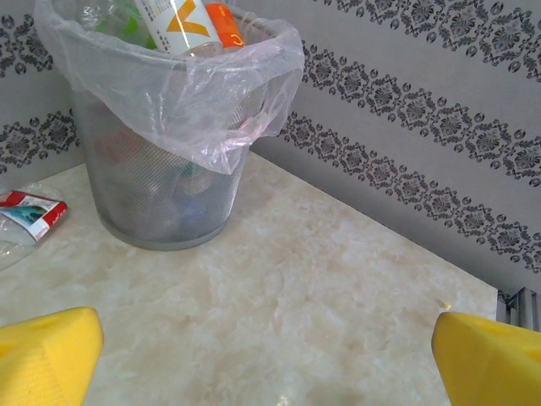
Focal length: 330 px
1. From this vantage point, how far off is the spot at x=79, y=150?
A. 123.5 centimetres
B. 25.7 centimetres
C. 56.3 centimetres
C. 56.3 centimetres
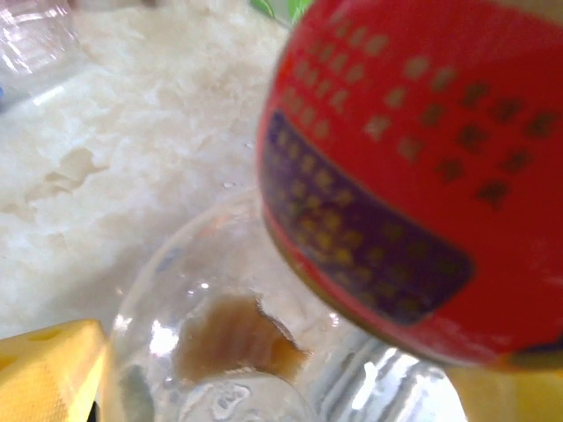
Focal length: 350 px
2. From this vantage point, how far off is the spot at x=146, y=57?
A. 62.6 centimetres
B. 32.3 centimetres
B. 32.3 centimetres
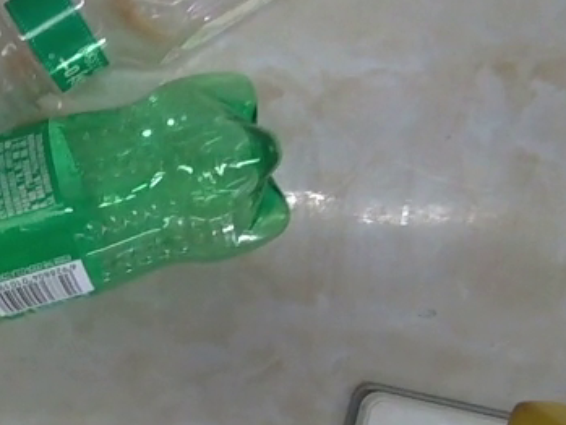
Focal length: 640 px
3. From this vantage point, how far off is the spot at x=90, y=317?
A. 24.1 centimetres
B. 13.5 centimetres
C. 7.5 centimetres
A. 24.1 centimetres
